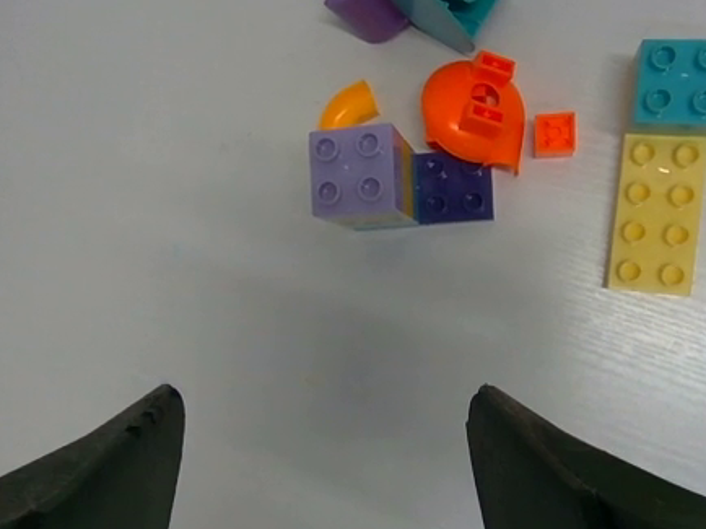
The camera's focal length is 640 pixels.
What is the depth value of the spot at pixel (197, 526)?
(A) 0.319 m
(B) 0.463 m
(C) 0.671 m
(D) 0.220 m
A
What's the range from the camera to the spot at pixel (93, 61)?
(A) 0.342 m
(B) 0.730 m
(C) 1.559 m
A
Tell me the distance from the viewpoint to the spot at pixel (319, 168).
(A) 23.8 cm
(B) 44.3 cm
A
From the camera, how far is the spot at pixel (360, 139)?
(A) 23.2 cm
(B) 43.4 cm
A
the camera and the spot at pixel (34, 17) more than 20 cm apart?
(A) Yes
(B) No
A
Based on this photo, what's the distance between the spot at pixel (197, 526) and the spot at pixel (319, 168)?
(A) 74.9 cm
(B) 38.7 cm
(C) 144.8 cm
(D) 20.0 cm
D
